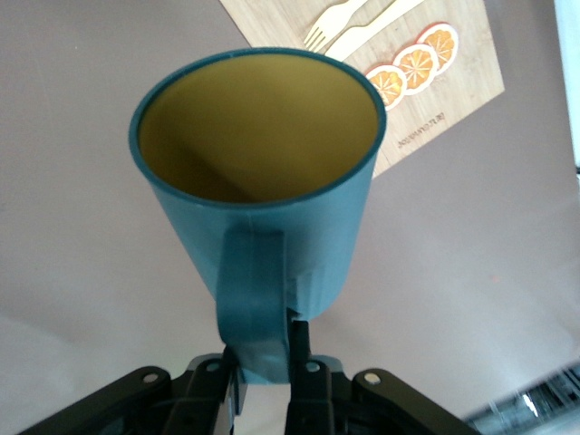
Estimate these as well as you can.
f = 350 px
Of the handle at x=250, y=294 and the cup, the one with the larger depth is the cup.
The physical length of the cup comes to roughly 0.11 m.
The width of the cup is 0.07 m.
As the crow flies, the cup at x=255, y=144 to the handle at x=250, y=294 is 0.09 m.
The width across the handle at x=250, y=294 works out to 0.02 m.
